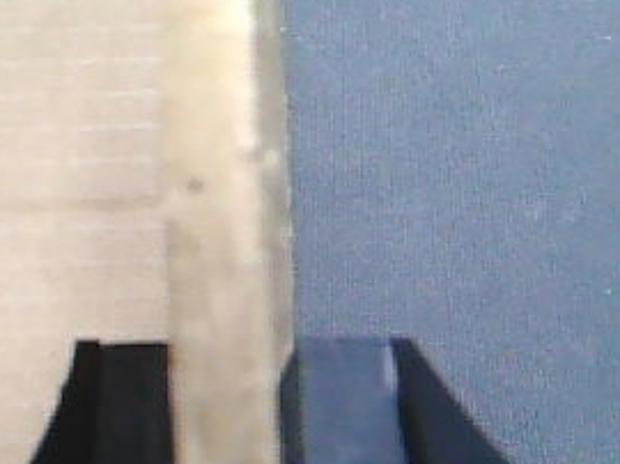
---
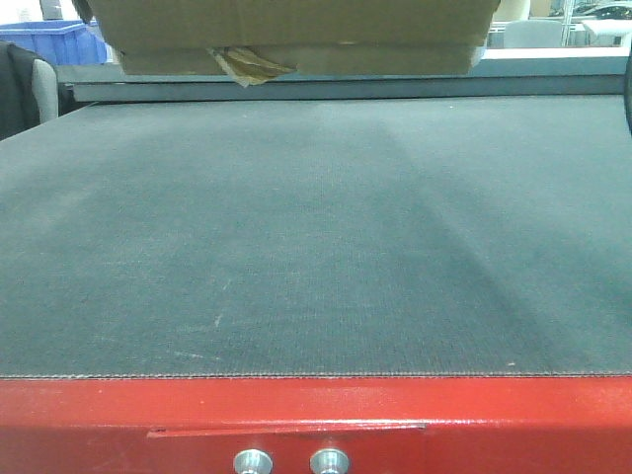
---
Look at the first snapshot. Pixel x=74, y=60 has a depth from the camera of 10.6 inches.
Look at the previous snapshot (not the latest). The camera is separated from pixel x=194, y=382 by 3.2 inches.
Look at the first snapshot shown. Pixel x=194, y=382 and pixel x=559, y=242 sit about 18.5 inches from each other.
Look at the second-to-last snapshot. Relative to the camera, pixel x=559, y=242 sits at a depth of 21.1 inches.
